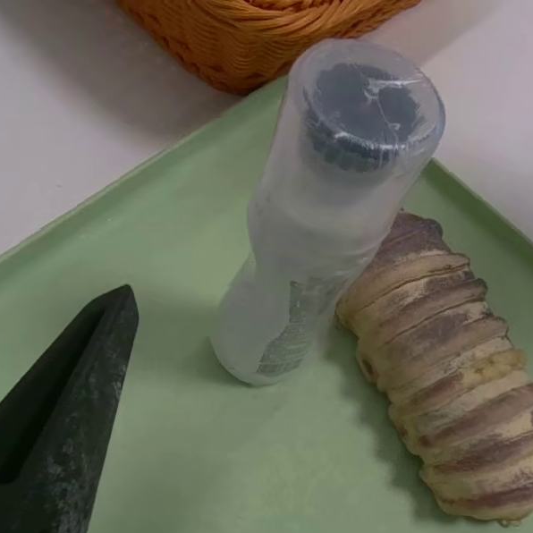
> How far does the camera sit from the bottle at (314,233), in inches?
6.0 in.
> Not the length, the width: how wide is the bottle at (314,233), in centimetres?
3.8 cm.
